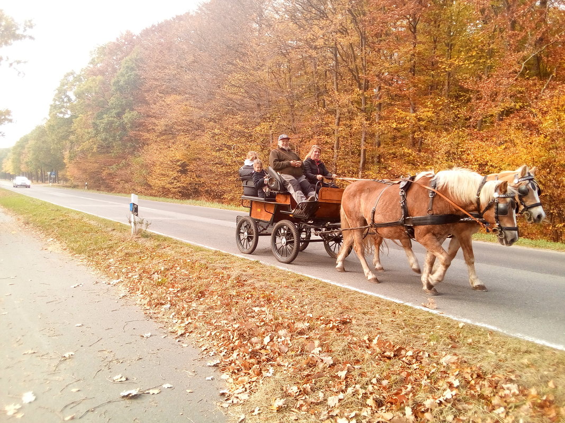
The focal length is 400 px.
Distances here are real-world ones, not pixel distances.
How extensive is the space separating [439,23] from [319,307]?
53.4 ft

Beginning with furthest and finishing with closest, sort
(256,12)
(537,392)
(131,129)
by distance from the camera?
1. (131,129)
2. (256,12)
3. (537,392)

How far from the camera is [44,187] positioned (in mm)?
55375

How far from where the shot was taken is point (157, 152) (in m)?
32.3

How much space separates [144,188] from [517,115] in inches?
1189

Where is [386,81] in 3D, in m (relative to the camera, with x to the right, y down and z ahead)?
(4.38, -5.48, 17.03)

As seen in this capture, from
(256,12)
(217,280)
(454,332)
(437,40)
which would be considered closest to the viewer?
(454,332)

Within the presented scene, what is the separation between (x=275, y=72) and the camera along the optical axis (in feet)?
73.4

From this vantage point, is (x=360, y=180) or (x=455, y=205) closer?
(x=455, y=205)

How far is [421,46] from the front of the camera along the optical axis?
16.5m

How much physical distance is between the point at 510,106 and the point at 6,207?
22625 millimetres

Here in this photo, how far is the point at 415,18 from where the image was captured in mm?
16500

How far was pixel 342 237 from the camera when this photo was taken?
838 cm

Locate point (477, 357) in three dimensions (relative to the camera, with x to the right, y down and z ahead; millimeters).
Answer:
(1743, 1305, 3615)

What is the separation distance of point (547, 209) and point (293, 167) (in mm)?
8885

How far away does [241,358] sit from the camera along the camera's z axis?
4.07 m

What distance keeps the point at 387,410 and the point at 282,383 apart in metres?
0.92

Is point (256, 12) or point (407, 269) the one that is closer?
point (407, 269)

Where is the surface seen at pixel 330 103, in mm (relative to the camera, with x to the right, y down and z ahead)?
(2216, -4965, 18516)

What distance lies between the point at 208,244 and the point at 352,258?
3.56m

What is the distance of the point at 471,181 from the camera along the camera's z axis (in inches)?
212

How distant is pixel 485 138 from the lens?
14.0 meters
